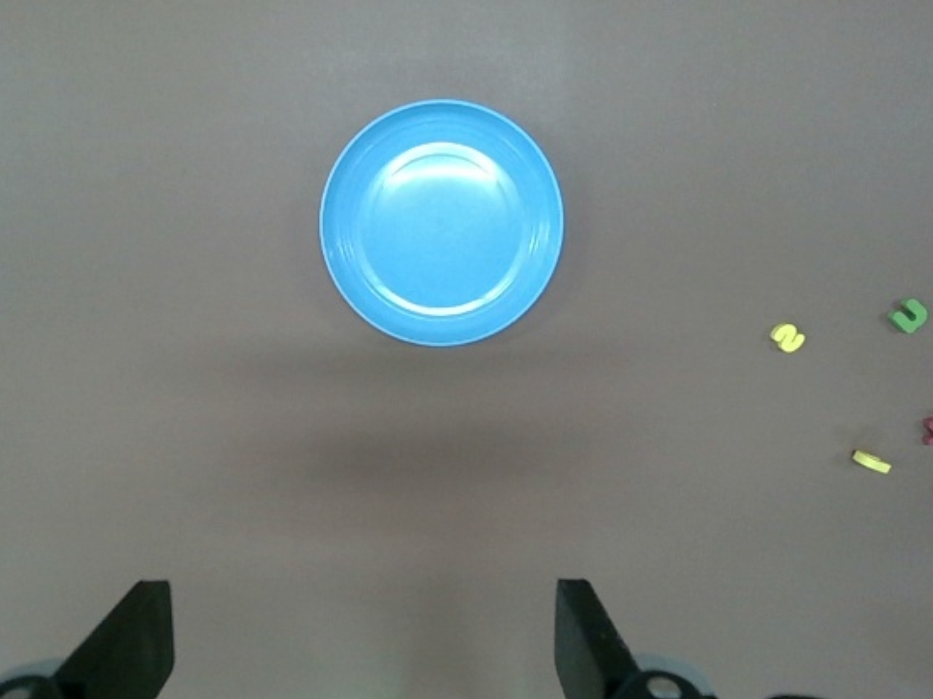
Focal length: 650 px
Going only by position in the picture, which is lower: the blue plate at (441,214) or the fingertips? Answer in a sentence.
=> In the picture, the fingertips appear lower than the blue plate at (441,214).
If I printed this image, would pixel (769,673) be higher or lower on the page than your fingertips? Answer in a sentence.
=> Pixel (769,673) is lower in the image.
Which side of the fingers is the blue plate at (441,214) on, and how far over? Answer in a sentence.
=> Relative to the jaws, the side-to-side position of the blue plate is 1.5 in to the right.
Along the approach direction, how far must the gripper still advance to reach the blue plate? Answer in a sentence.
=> Counting only the direction the gripper points, the blue plate is ahead of the jaw tips by 15.5 in.
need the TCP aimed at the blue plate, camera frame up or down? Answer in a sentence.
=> For the fingers to point right at the blue plate, the wrist-cam view says move up.
